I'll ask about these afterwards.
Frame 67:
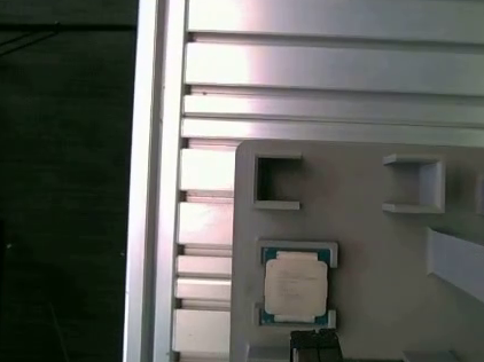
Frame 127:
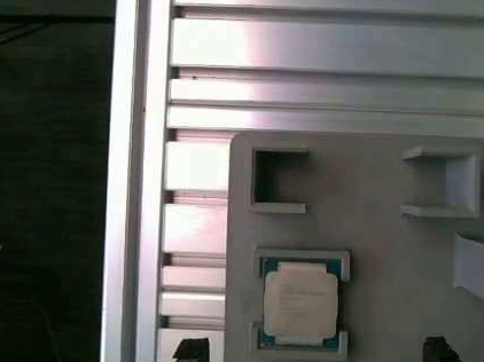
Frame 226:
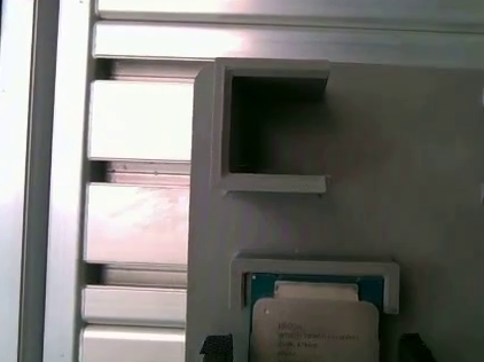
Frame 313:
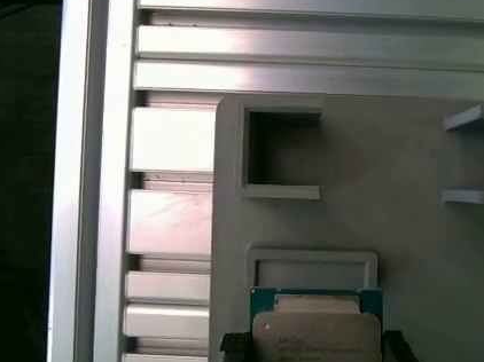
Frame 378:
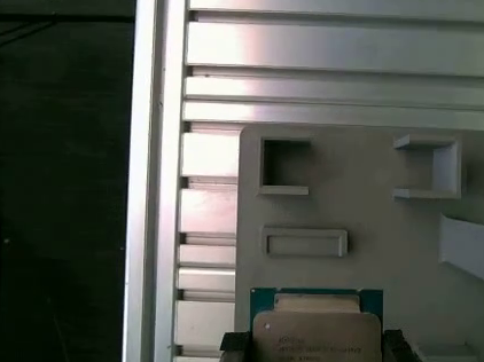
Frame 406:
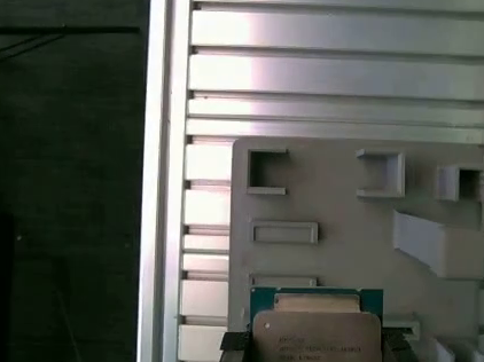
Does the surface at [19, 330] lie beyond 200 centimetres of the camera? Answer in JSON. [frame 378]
{"answer": false}
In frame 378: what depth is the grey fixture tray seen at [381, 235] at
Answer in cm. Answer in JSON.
{"answer_cm": 30.9}
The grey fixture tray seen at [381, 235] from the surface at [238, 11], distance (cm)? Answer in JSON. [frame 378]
{"answer_cm": 18.8}
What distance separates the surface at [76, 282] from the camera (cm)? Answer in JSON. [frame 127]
{"answer_cm": 118.1}
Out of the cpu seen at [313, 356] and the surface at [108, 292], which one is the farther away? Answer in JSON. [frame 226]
{"answer": "surface at [108, 292]"}
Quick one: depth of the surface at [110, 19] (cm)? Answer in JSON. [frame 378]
{"answer_cm": 121.0}
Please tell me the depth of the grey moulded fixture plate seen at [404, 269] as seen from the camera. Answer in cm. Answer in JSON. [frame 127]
{"answer_cm": 27.5}
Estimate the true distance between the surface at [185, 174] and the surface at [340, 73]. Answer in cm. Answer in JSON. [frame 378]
{"answer_cm": 13.3}
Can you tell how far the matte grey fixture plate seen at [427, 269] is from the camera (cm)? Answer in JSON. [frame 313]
{"answer_cm": 20.6}
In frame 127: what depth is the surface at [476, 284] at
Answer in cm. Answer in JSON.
{"answer_cm": 24.3}
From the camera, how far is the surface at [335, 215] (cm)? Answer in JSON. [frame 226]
{"answer_cm": 16.6}
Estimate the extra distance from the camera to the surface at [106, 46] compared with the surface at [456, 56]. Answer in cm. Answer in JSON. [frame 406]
{"answer_cm": 91.3}
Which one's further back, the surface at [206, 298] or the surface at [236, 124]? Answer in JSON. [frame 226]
{"answer": "surface at [206, 298]"}
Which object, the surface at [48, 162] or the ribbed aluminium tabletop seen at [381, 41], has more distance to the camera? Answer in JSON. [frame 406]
{"answer": "surface at [48, 162]"}
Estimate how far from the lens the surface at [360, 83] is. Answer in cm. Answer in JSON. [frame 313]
{"answer_cm": 21.6}
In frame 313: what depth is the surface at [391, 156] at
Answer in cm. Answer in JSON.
{"answer_cm": 20.8}
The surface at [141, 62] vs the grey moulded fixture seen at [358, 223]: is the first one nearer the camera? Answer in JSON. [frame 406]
{"answer": false}
